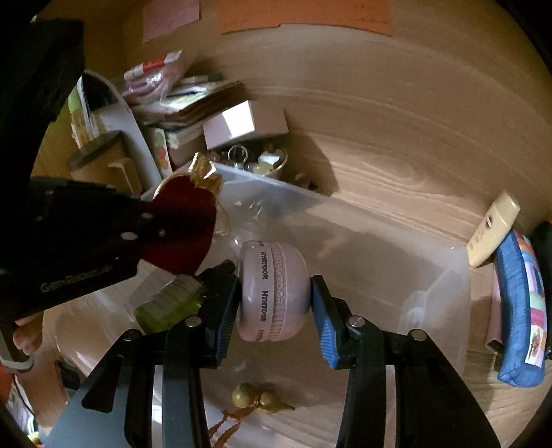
Distance (the small gold trinket located at [262, 400], pixel [255, 359])	3.5 centimetres
Distance (pixel [430, 110], pixel [270, 95])	18.5 centimetres
Distance (pixel [407, 133], pixel [206, 153])	23.5 centimetres
Distance (pixel [285, 113], pixel [167, 267])	21.5 centimetres
